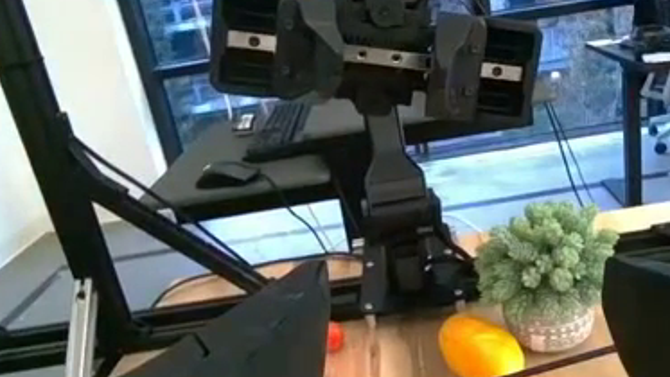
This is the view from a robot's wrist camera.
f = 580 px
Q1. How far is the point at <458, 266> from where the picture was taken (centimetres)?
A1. Approximately 69.8 cm.

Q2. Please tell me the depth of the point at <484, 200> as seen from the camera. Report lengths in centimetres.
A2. Approximately 314.7 cm.

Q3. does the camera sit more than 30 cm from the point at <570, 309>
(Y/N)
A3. Y.

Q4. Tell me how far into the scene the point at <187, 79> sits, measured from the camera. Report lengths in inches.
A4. Approximately 154.1 in.

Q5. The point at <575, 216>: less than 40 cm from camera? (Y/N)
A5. N.

